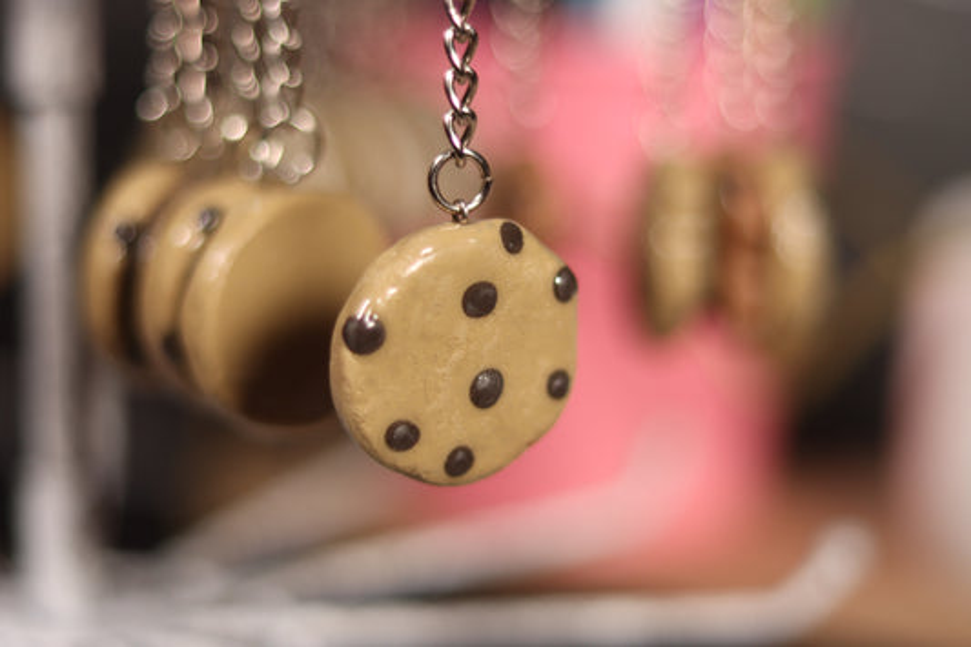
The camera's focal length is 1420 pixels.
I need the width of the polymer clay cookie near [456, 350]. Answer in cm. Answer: 2.7 cm
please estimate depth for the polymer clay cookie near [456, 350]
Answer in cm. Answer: 14.0 cm
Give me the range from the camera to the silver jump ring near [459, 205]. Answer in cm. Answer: 14.5 cm
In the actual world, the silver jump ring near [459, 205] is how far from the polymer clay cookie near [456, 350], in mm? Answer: 16 mm
